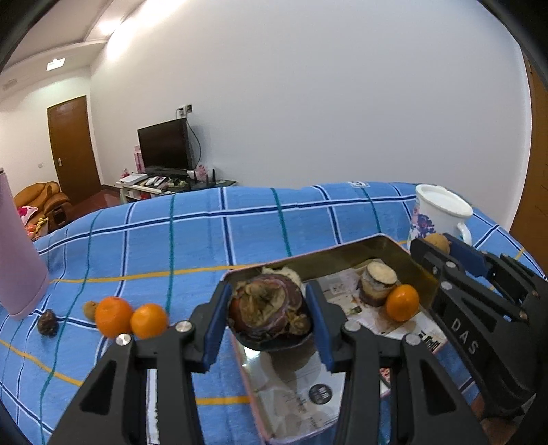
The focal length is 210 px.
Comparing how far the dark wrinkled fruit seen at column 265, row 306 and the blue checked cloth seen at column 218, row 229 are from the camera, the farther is the blue checked cloth.
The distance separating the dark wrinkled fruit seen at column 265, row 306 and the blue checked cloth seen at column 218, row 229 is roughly 8 inches.
